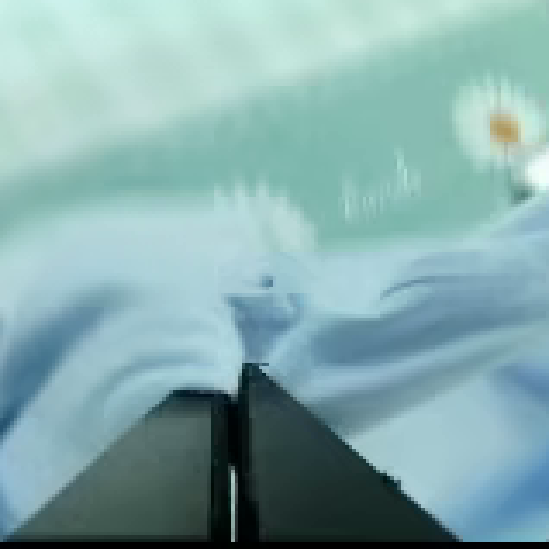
Question: How far into the scene is the spot at <436, 67>, counting from the camera? (Unit: centimeters) Tell me briefly.
Answer: That's 81.1 cm.

Question: Which is closer: the spot at <540, 98>, the spot at <174, 122>? Tell me briefly.
Answer: The spot at <174, 122> is in front.

Question: please estimate depth for the spot at <540, 43>
(Unit: centimeters) Tell me briefly.
Answer: 87.6 cm.

